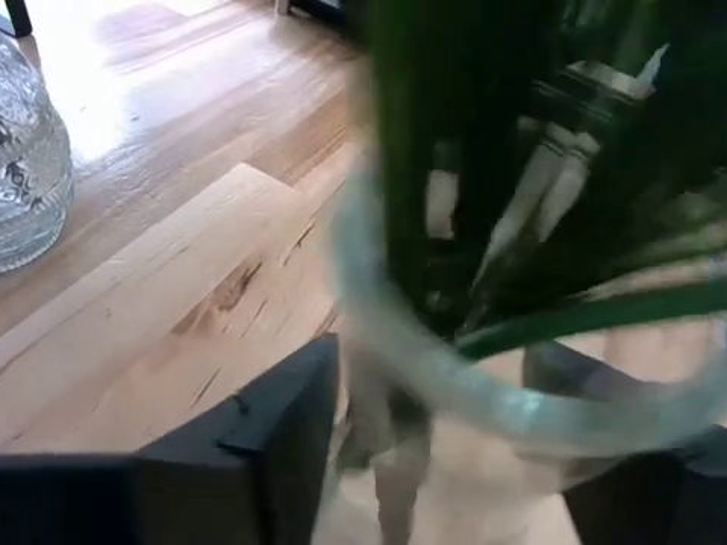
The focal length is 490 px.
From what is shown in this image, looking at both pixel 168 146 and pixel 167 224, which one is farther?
pixel 168 146

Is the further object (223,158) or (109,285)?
(223,158)

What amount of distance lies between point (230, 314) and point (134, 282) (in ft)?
0.138

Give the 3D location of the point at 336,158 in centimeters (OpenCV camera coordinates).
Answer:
(-1.5, -6.9, 29.7)

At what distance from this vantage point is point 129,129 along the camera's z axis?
0.903 ft

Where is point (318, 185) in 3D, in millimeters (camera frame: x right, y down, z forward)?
(-24, -48, 276)

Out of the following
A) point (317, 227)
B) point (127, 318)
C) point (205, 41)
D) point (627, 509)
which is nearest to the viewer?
point (627, 509)

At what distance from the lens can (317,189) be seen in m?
0.273

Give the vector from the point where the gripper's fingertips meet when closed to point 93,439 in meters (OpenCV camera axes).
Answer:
(-0.106, 0.035, 0.057)

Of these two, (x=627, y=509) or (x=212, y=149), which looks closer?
(x=627, y=509)

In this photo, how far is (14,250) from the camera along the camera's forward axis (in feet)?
0.647

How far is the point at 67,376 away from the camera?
178 mm

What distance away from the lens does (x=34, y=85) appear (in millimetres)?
177

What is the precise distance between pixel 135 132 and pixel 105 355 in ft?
0.464

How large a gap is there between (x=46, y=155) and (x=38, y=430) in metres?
0.097

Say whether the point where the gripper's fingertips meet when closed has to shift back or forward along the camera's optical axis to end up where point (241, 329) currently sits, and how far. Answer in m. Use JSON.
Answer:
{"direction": "forward", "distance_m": 0.096}

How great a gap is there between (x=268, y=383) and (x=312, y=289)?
0.478 feet

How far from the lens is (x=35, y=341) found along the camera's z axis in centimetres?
18.4

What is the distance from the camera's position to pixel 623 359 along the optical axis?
23.3cm

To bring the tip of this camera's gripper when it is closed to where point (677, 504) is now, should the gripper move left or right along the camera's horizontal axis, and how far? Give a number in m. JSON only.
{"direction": "right", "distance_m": 0.020}

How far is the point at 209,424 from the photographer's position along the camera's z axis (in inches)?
2.64

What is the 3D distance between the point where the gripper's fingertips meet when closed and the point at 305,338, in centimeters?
10.7

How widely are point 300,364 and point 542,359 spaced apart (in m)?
0.048

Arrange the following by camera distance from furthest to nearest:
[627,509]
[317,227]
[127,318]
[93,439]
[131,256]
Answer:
[317,227] → [131,256] → [127,318] → [93,439] → [627,509]

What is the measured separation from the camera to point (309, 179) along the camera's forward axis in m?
0.278

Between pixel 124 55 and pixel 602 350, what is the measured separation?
33.6 cm

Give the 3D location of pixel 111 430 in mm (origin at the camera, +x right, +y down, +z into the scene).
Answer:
(-84, 53, 168)
